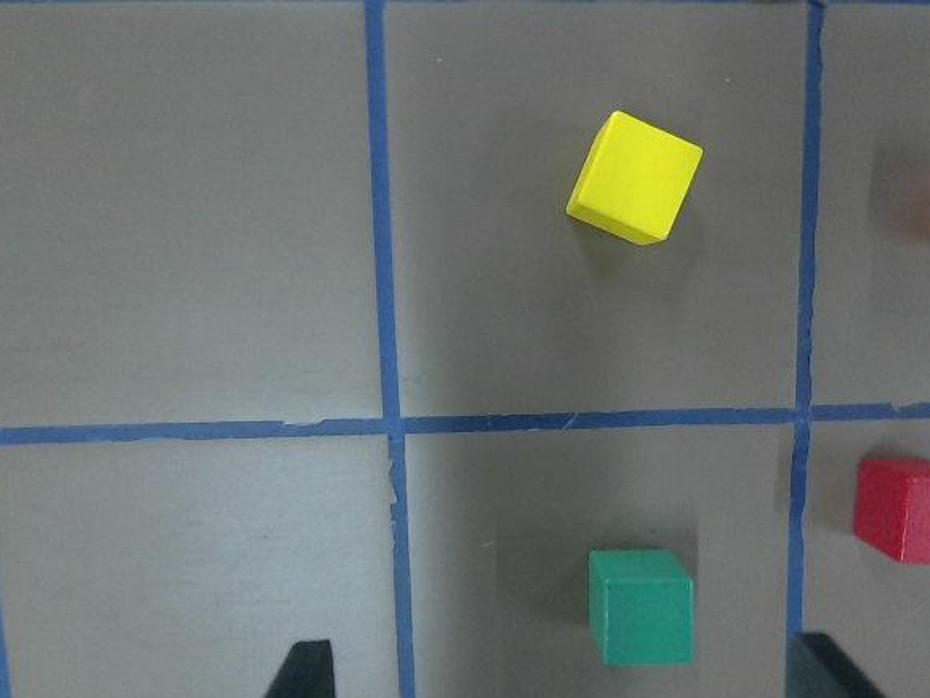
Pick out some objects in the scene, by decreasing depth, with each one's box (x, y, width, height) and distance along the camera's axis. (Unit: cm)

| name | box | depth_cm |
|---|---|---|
| green cube | [589, 551, 106, 115] | 39.8 |
| yellow cube | [567, 110, 136, 135] | 36.9 |

